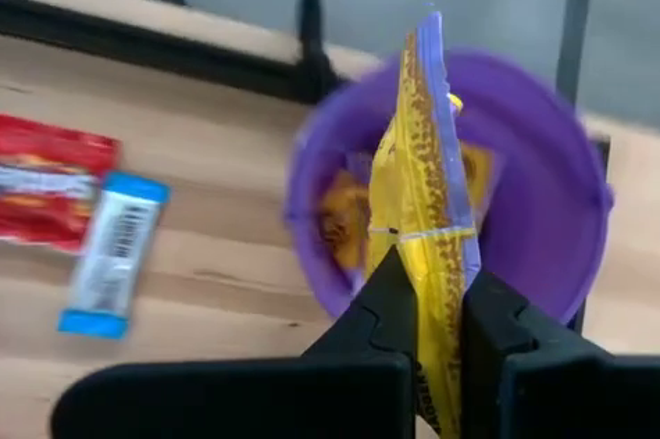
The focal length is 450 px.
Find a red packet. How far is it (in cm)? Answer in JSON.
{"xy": [27, 167], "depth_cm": 25.8}
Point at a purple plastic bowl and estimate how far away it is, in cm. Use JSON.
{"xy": [542, 239], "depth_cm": 24.6}
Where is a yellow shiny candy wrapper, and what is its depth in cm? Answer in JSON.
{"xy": [418, 196], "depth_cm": 8.8}
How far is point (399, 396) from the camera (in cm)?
3.5
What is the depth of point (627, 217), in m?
0.35
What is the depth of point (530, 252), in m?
0.25
